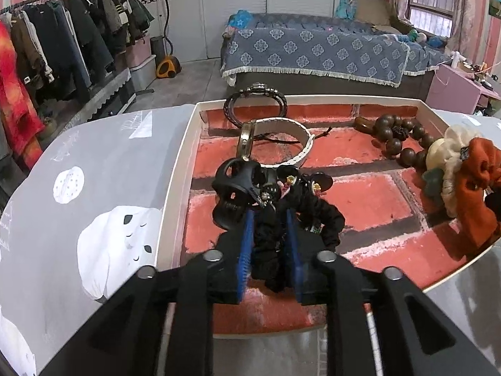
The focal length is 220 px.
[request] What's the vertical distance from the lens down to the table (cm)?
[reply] Around 14.6 cm
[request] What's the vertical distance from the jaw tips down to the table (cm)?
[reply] Around 3.2 cm
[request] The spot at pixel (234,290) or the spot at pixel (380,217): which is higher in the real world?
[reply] The spot at pixel (234,290)
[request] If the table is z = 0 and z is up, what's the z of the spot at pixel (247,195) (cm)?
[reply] Around 3.3 cm
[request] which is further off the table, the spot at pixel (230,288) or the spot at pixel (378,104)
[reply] The spot at pixel (230,288)
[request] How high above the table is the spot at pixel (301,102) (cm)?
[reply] Around 2.0 cm
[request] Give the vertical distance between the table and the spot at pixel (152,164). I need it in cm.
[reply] Around 0.0 cm
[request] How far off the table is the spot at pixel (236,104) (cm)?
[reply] Around 2.2 cm
